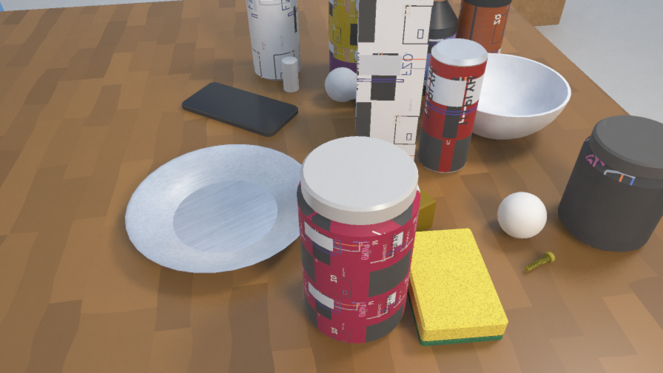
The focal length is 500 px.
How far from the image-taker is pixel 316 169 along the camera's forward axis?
32.1 centimetres

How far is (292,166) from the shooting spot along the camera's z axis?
0.521 metres

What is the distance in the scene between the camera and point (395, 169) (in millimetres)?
321

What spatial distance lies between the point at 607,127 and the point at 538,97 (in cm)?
19.6

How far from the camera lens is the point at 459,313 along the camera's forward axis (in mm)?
378

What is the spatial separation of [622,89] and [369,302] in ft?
7.288

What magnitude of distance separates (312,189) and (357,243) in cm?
4.4

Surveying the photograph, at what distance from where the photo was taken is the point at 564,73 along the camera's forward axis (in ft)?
2.321

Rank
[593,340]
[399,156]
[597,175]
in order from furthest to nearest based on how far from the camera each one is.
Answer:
[597,175], [593,340], [399,156]

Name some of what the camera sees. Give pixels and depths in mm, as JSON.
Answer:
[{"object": "bowl", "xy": [518, 96], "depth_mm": 631}, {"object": "cylinder", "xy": [290, 74], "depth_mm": 657}, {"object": "phone", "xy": [240, 109], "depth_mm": 630}, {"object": "jar", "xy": [357, 236], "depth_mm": 304}]

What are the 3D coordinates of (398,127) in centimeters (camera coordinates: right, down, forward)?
(6.3, -5.5, 47.0)

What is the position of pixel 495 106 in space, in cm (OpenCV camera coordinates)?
(20.8, -10.1, 63.4)

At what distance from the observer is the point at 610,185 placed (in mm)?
412

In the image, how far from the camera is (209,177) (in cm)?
53.0

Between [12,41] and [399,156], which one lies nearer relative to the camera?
[399,156]

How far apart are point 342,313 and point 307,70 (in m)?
0.449

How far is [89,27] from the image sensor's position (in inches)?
33.24

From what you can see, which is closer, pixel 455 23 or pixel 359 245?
pixel 359 245
